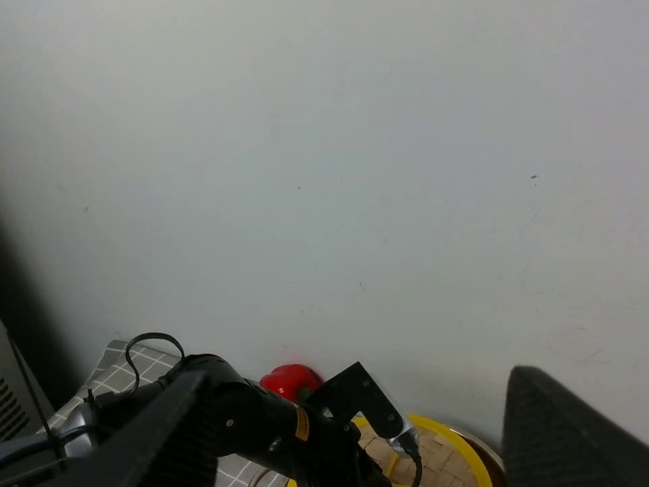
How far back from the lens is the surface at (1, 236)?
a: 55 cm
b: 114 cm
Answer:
b
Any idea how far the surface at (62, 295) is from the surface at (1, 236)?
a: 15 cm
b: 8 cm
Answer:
a
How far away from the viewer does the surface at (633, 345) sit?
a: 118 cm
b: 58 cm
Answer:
b
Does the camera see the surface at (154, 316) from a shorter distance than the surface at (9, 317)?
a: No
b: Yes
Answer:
b
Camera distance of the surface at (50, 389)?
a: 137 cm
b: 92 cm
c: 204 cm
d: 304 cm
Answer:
a
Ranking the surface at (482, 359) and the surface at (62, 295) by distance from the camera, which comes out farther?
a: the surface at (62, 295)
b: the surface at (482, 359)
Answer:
a
